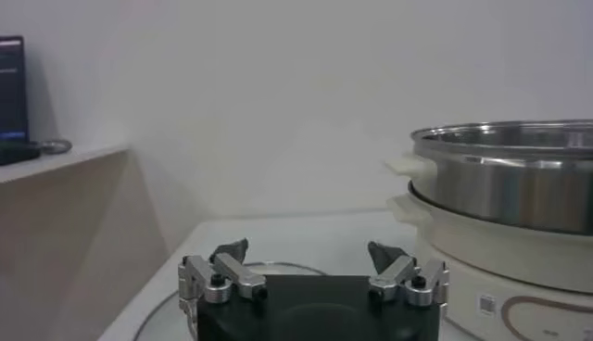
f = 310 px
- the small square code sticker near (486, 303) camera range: 30.7 cm.
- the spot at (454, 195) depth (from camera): 31.6 cm.
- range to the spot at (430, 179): 33.8 cm.
